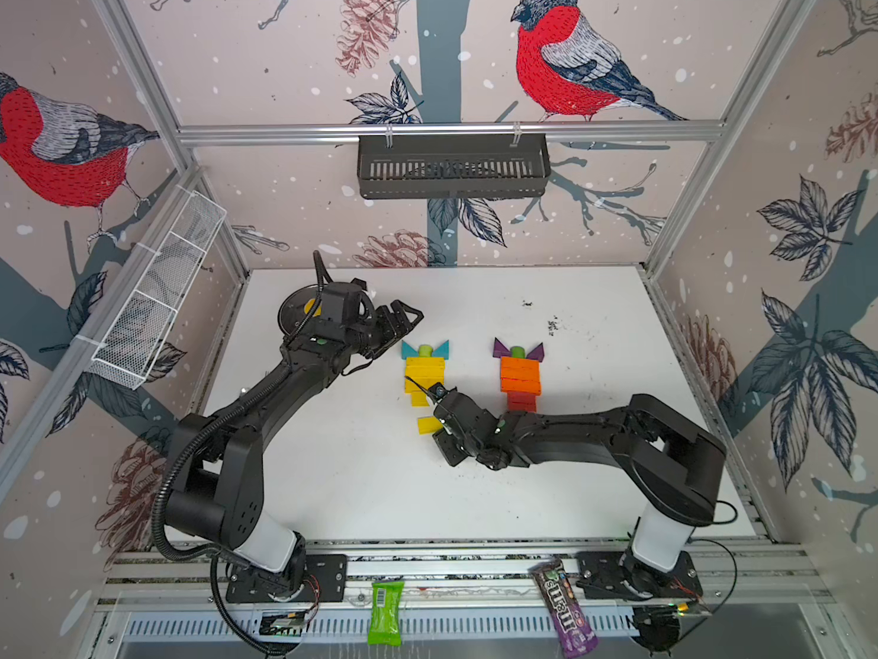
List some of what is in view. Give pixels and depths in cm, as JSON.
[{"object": "white wire basket", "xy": [144, 319], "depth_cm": 84.3}]
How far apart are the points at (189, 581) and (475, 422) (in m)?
0.58
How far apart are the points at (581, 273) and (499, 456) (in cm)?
74.2
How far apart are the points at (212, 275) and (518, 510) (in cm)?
93.3
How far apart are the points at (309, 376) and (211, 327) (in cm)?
70.0
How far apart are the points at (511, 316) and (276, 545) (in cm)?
74.2
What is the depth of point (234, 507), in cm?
43.9
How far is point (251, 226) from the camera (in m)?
1.17
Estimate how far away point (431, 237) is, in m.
1.20
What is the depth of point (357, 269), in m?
1.27
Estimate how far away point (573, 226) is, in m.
1.17
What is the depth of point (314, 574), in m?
0.74
